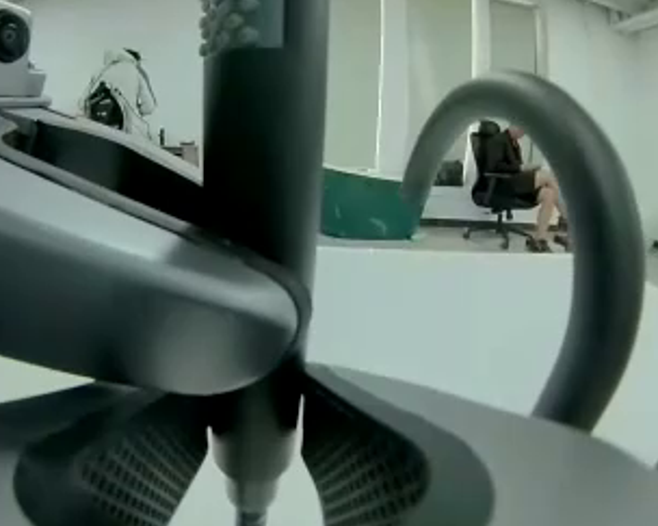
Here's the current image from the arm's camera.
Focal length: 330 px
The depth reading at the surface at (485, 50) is 2.9 m.
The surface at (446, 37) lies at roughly 2.9 m from the camera.
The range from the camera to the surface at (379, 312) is 0.6 m.
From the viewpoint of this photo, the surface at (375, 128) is 3.2 m away.
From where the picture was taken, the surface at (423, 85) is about 3.1 m away.
